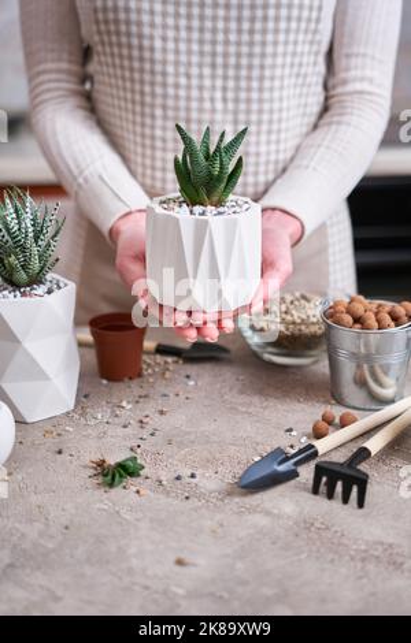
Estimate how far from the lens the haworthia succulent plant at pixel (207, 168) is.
About 4ft.
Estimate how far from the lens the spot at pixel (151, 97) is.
About 5ft.
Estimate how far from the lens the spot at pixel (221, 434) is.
About 4ft.
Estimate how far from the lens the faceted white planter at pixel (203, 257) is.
About 4ft.
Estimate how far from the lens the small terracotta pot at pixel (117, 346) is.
About 4ft.
